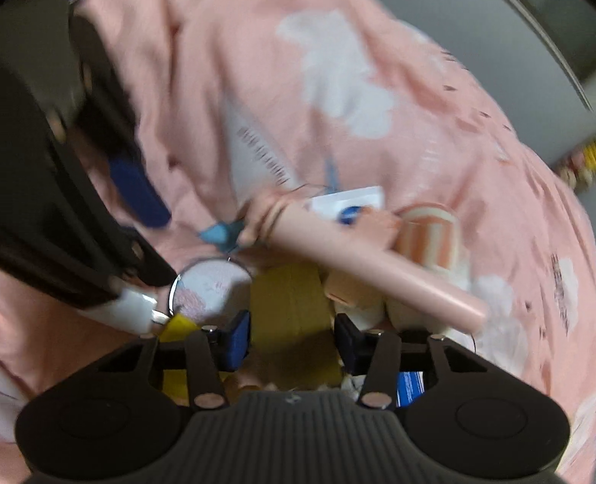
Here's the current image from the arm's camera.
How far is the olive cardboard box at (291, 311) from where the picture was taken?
approximately 13.1 cm
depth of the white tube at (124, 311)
approximately 16.4 cm
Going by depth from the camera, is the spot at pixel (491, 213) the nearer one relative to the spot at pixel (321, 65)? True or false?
false
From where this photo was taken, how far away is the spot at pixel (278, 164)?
approximately 18.2 cm
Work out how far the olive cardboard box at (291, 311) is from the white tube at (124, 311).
approximately 12.1 cm
